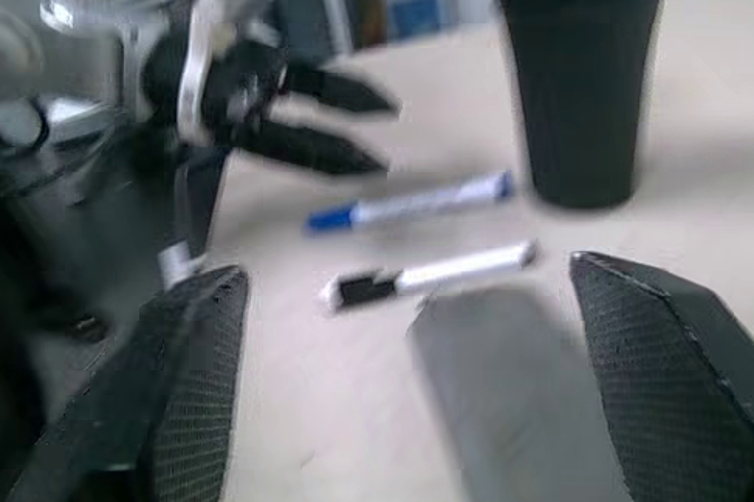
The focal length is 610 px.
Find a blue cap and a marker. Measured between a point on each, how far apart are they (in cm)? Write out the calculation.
Blue cap: pixel (336, 219), depth ≈ 39.5 cm
Marker: pixel (483, 191), depth ≈ 37.0 cm
Gap in the image plane ≈ 9.1 cm
Depth gap = 39.5 - 37.0 = 2.5 cm
Straight-line distance = √(gap in the image plane² + depth gap²) = √(9.1² + 2.5²) = 9.4 cm
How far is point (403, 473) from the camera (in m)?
0.23
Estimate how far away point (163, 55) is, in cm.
34.1
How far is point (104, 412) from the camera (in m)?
0.06
